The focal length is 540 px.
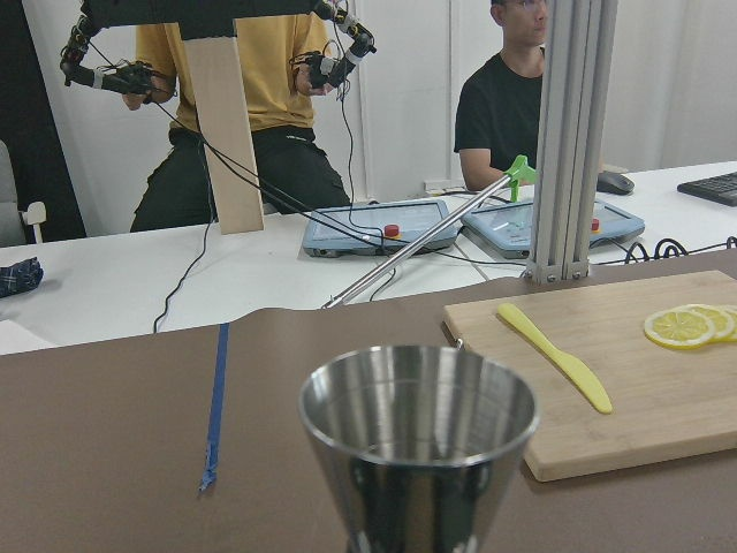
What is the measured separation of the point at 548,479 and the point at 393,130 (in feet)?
7.470

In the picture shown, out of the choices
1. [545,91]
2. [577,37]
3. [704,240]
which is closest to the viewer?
[577,37]

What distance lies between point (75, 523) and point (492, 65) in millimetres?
1705

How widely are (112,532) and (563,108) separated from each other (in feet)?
1.796

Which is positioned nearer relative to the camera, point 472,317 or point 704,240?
point 472,317

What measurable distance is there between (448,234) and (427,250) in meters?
0.050

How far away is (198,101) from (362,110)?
4.722 feet

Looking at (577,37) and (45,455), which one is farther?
(577,37)

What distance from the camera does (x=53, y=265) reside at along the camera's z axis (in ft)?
3.541

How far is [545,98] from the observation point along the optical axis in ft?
1.838

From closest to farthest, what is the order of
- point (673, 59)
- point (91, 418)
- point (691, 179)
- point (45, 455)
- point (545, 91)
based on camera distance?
point (45, 455), point (91, 418), point (545, 91), point (691, 179), point (673, 59)

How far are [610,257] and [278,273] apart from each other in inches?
23.35

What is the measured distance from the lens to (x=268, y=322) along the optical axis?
1.953 ft

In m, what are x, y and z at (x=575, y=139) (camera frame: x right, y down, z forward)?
(0.219, -0.148, 0.569)

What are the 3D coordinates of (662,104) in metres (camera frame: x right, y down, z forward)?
(1.306, -0.780, 2.376)

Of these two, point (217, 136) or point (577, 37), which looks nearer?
point (577, 37)

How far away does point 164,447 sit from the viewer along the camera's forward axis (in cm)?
43.0

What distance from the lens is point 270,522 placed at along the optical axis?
1.174ft

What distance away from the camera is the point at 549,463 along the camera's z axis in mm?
367

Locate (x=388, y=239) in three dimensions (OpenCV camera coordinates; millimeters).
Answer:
(36, -76, 998)

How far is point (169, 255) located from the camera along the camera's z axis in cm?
109.2

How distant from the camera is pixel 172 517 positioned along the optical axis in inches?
14.44

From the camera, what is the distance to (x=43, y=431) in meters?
0.457
